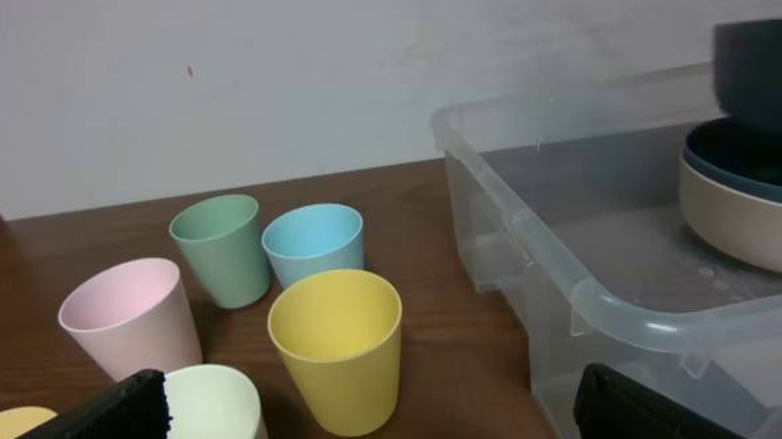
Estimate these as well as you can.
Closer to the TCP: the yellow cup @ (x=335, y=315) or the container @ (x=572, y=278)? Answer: container
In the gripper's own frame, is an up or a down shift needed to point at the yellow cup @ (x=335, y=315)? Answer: down
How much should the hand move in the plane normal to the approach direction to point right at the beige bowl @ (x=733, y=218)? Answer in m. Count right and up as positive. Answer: [0.27, -0.05]
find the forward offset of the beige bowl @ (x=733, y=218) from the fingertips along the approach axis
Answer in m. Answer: 0.21
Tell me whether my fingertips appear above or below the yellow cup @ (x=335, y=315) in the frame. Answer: below
